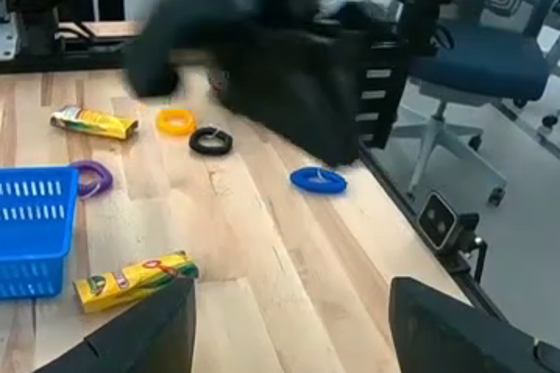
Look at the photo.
**Question:** Is 100mm forward too far, in the sense that the gripper's fingertips would go past the yellow crayon pack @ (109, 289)? Answer yes or no.
**Answer:** no

**Question:** Tell me if the fingertips are on the left or right side of the yellow crayon pack as seen in the image.
**Answer:** right

